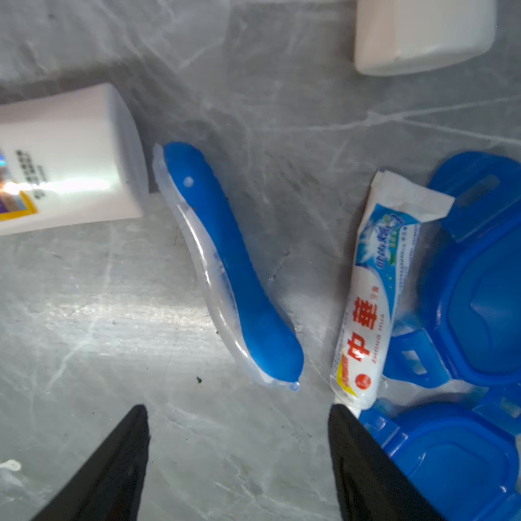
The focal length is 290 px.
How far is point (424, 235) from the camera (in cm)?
12.5
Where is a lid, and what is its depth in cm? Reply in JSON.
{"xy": [454, 454], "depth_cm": 15.0}
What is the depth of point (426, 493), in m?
0.158
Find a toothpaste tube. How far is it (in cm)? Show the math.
Position in the image: (402, 205)
Opposite edges: (334, 391), (415, 184)
Apparent span = √((415 - 334)² + (391 - 184)²) = 222 px
Actual span ≈ 8.8 cm
Depth = focal length × actual span / apparent span = 290 × 8.8 / 222 = 11.5 cm
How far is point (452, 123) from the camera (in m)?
0.113
